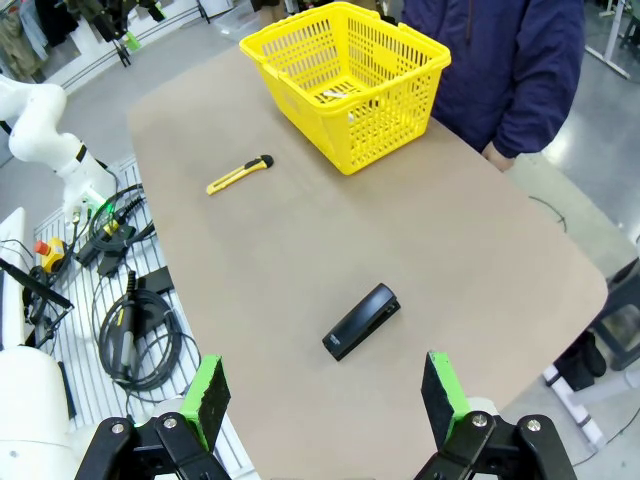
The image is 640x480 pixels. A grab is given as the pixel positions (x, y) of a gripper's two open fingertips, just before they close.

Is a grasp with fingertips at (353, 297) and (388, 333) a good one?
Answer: Yes

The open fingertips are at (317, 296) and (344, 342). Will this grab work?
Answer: No

